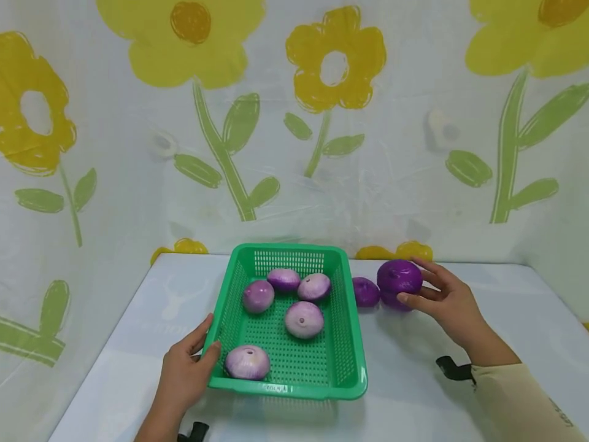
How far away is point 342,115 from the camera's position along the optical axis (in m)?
0.590

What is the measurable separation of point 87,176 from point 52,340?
12.09 inches

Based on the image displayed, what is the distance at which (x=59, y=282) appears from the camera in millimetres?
430

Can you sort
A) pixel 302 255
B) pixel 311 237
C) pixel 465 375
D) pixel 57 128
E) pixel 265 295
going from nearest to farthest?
pixel 57 128 → pixel 465 375 → pixel 265 295 → pixel 302 255 → pixel 311 237

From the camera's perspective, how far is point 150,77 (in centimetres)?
53.4

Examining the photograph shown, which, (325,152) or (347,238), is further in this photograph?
(347,238)

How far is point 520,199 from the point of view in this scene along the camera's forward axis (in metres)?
0.711

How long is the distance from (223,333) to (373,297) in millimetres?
332

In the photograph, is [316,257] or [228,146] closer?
[228,146]

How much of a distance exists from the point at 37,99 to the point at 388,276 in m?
0.622

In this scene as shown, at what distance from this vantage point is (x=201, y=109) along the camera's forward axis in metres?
0.577

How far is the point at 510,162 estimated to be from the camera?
0.660m

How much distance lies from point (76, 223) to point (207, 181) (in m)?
0.293

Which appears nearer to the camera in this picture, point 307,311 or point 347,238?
point 307,311

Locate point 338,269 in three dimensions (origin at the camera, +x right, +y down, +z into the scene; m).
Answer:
(0.097, 0.119, 0.656)

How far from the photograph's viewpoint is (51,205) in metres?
0.401

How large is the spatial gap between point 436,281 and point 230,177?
49.2cm

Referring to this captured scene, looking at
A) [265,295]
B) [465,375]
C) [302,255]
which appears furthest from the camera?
[302,255]

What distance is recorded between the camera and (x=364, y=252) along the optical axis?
789 millimetres

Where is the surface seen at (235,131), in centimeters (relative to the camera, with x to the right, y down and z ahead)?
(-12.7, -21.4, 60.9)

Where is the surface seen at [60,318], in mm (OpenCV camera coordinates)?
(-386, 181, 442)

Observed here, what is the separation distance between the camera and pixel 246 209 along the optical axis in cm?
72.4

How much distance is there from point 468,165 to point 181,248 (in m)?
0.742
